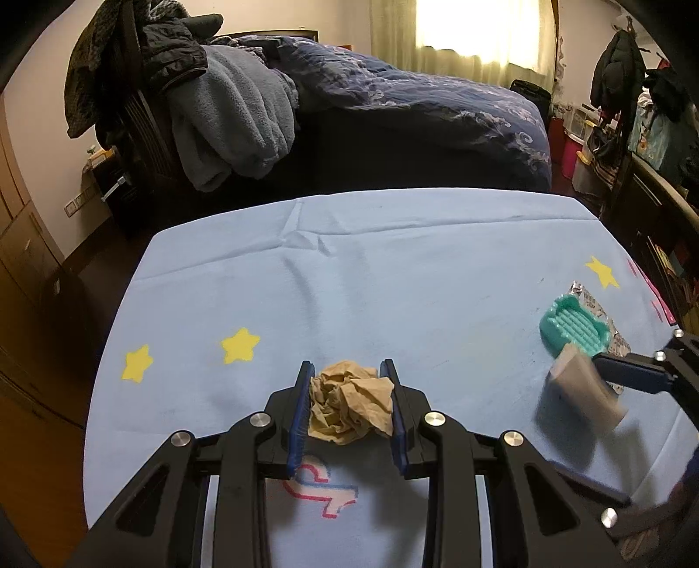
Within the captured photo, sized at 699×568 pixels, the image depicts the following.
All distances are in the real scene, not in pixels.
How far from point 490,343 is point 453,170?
508 millimetres

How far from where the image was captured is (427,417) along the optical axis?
7.7 centimetres

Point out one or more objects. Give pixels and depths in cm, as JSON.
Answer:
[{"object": "bed", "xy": [437, 114], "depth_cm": 44.2}, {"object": "grey fleece", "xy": [236, 117], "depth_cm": 37.0}, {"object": "counter", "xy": [393, 270], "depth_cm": 17.5}, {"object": "crumpled brown paper wad", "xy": [349, 408], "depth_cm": 9.1}]

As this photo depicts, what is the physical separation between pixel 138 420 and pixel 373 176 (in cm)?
68.2

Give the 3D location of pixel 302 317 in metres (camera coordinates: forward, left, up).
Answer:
(0.153, 0.024, -0.010)

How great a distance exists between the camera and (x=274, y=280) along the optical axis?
0.17 metres

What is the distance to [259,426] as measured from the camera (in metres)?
0.07

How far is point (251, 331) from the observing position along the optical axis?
14.8 cm

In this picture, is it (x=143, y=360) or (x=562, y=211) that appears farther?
(x=562, y=211)

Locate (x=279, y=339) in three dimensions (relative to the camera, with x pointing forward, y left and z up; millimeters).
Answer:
(145, 36, -21)

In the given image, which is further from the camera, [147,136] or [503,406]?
[147,136]

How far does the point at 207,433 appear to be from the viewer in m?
0.11

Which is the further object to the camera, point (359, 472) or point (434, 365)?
point (434, 365)

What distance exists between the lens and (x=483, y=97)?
1.532 feet

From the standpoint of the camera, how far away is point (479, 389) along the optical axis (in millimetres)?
120

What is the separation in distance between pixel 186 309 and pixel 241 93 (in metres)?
0.46

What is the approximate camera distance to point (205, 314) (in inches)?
6.19

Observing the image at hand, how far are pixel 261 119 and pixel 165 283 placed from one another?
0.40 meters
